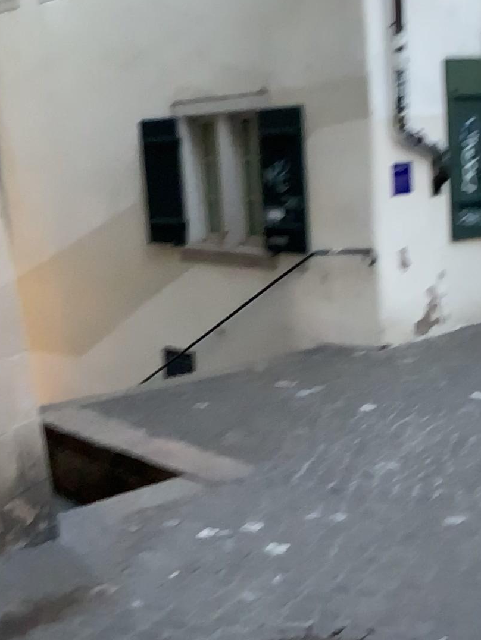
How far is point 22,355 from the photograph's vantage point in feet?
15.2

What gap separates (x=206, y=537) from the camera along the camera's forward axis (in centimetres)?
422

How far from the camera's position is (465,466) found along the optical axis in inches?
196

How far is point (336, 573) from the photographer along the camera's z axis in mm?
3695

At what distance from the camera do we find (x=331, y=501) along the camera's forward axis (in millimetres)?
4574

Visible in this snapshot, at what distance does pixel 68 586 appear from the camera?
363cm

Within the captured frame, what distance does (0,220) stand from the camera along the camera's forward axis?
435 cm

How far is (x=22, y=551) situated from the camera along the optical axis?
13.5 ft

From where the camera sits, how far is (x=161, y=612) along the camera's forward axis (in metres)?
3.35
